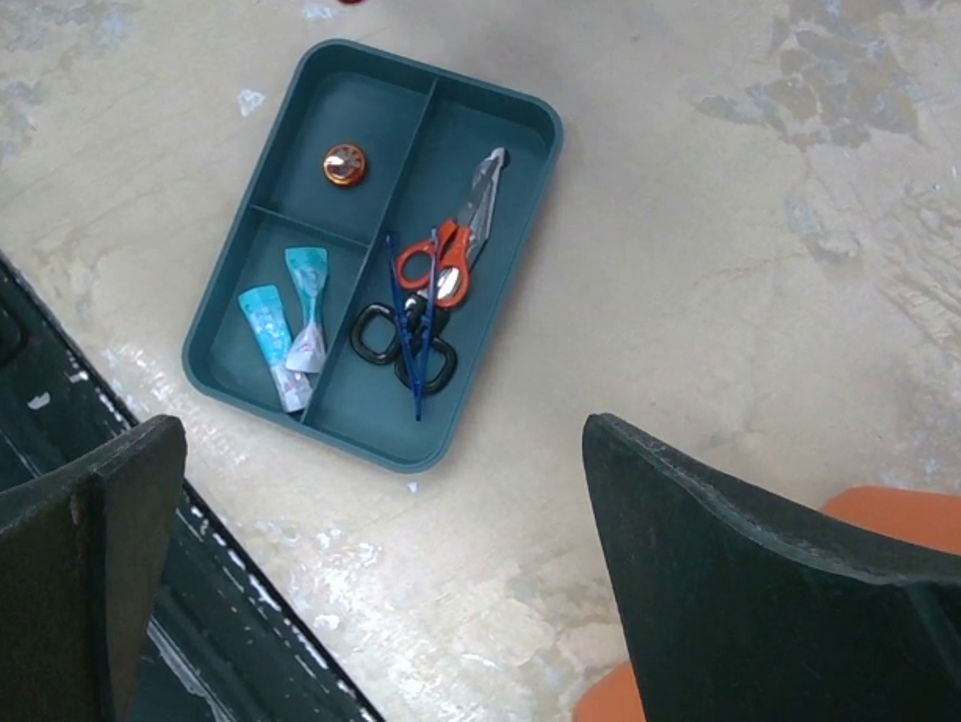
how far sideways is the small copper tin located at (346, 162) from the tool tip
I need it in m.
It's 0.024 metres left.
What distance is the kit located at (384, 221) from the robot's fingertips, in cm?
24.7 centimetres in a straight line.
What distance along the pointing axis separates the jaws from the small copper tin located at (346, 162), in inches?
It's 10.1 inches.
